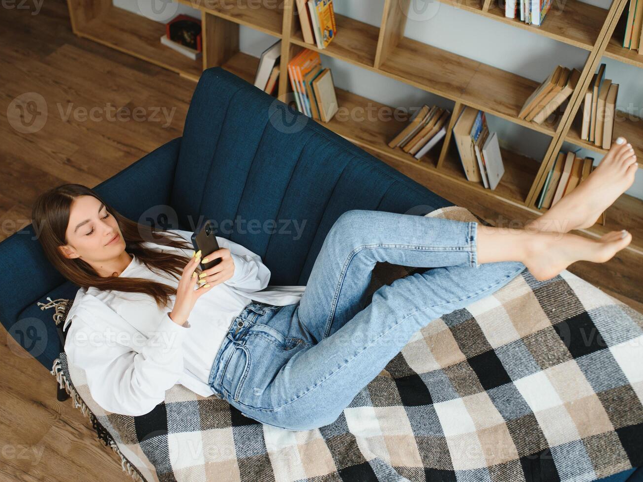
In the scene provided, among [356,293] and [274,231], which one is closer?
[356,293]

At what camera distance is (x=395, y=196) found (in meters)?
1.55

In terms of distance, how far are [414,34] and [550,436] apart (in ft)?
6.48

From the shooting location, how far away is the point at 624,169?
1397 mm

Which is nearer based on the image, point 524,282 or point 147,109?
point 524,282

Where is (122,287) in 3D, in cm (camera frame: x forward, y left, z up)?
(149, 52, -12)

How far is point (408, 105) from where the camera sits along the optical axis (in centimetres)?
291

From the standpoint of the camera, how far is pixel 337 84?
3023mm

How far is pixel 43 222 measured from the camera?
1464mm

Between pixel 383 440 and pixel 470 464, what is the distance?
21 centimetres

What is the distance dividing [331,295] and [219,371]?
0.36m

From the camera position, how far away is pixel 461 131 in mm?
2509

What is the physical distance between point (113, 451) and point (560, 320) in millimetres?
1362

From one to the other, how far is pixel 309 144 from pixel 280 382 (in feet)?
2.19

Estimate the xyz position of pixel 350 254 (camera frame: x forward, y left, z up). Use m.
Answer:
(1.37, -0.07, -0.03)

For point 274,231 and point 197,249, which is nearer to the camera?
point 197,249

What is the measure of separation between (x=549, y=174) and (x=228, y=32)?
5.85ft

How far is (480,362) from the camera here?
4.73ft

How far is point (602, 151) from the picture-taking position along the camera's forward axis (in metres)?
2.33

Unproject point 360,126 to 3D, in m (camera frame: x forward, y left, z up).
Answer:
(2.87, -0.20, 0.57)

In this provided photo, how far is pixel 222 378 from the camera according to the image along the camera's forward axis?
58.3 inches

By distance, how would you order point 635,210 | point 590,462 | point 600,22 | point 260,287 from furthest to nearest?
point 635,210 > point 600,22 > point 260,287 > point 590,462

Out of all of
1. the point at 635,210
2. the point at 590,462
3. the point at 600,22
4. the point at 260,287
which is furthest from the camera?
the point at 635,210
